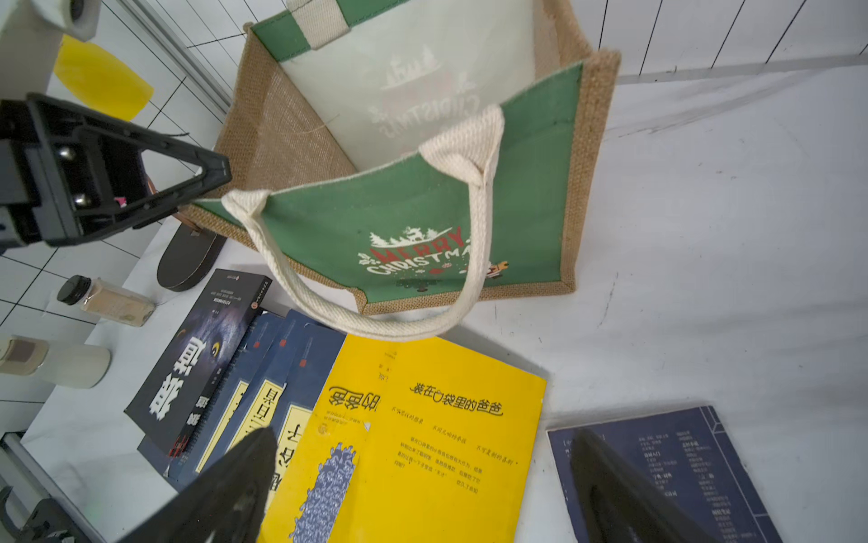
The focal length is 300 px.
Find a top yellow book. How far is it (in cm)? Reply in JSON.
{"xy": [411, 462], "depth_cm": 26.8}
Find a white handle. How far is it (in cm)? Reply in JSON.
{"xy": [459, 153], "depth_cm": 14.0}
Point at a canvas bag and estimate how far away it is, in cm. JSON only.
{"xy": [381, 232], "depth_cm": 21.4}
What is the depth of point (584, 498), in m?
0.089
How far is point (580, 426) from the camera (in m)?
0.254
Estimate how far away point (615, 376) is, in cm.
27.9
